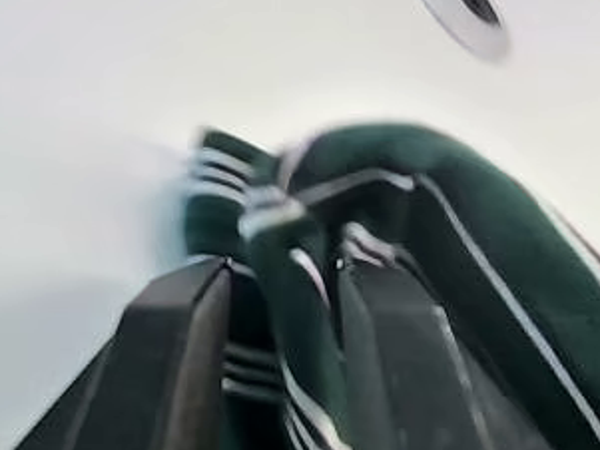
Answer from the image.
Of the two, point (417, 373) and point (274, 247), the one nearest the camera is point (417, 373).
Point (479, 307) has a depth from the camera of one hundred twenty-seven millimetres.
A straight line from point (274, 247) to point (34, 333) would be forty-four millimetres long.
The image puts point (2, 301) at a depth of ninety-nine millimetres.
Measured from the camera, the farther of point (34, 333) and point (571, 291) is point (571, 291).
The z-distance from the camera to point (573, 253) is one hundred thirty-four millimetres.
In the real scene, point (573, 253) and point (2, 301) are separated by one hundred fourteen millimetres, point to point.
